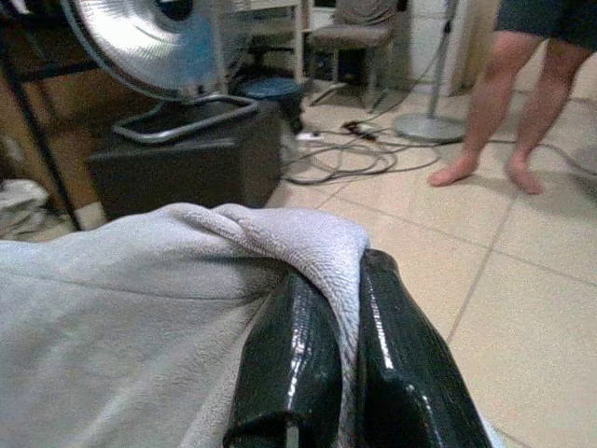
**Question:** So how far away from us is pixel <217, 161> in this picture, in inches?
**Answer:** Close to 35.8 inches.

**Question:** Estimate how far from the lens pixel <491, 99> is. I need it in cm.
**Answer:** Around 114.6 centimetres.

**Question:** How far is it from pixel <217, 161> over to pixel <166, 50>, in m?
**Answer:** It comes to 0.275 metres.

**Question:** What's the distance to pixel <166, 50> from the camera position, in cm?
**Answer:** Roughly 86.6 centimetres.

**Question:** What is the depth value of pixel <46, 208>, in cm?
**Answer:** Close to 110.1 centimetres.

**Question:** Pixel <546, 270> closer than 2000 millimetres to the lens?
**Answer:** Yes

